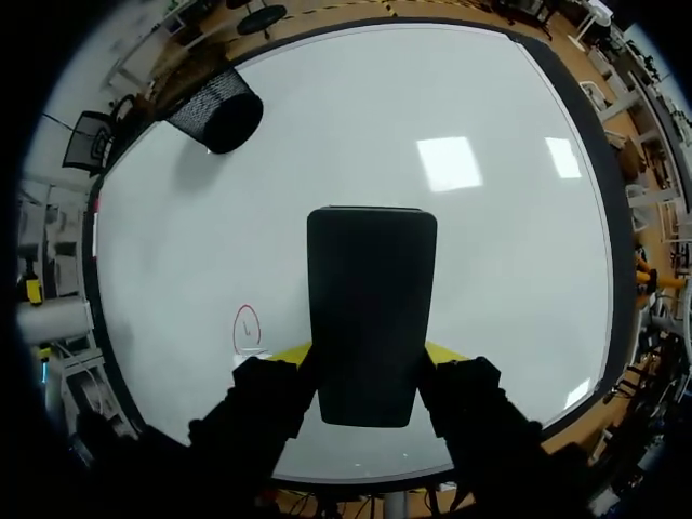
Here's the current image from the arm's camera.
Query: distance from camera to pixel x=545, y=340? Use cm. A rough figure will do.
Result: Somewhere near 17 centimeters.
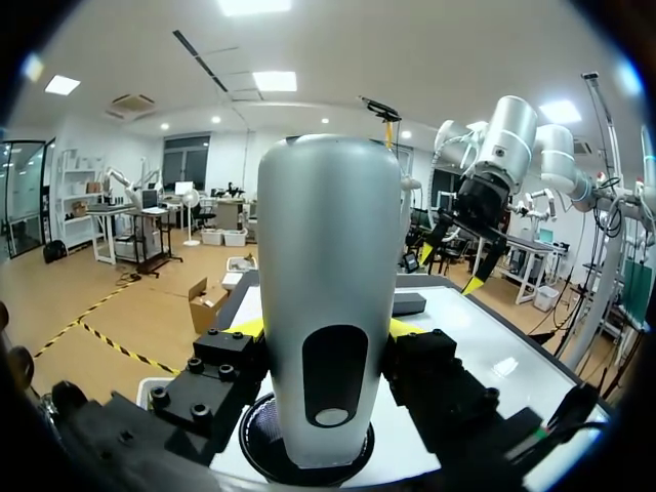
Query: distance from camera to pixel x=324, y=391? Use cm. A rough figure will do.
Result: Somewhere near 7 centimeters.
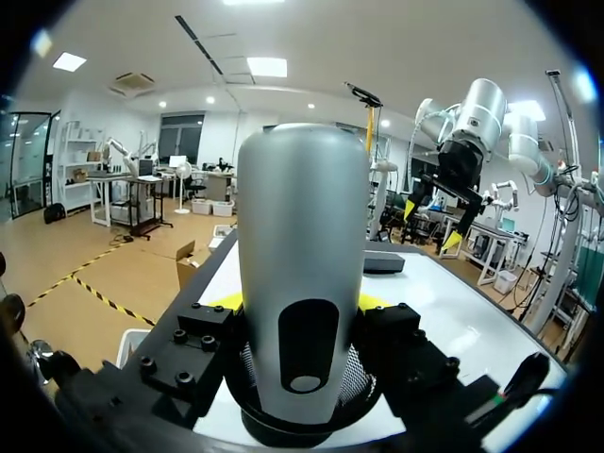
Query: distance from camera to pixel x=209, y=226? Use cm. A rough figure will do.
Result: Somewhere near 281 centimeters.
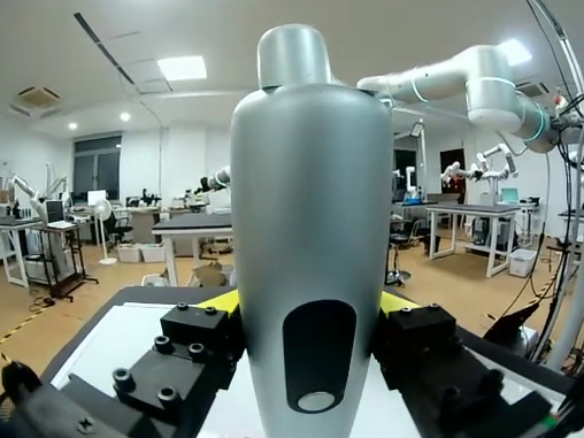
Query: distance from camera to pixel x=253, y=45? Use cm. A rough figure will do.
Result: Somewhere near 219 centimeters.
